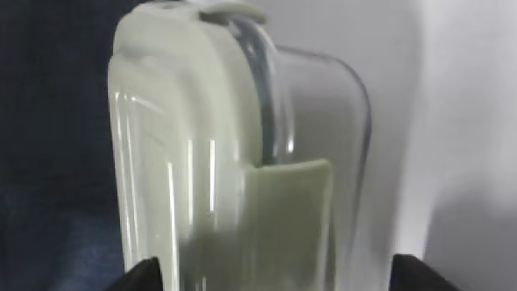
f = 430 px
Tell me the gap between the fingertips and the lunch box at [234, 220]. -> 1.2 inches
